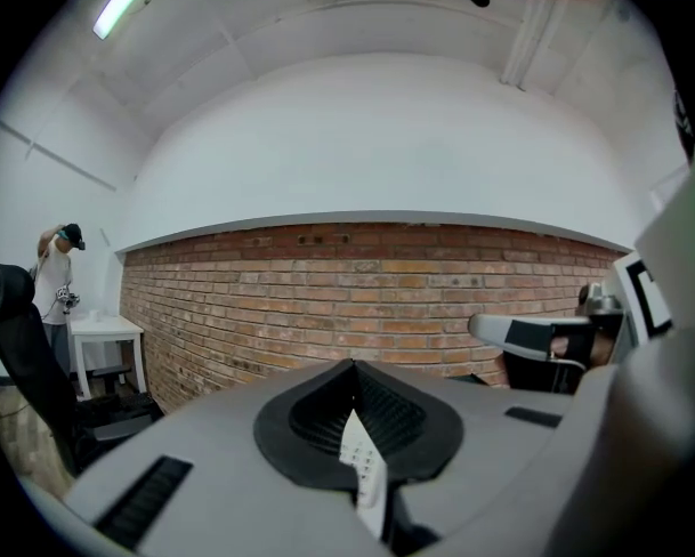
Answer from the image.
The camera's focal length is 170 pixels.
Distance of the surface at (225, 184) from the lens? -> Roughly 71.4 cm.
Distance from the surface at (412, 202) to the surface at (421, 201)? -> Roughly 3.4 cm.
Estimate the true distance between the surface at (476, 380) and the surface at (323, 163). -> Roughly 104.4 cm.
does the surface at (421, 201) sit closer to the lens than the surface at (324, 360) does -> Yes.
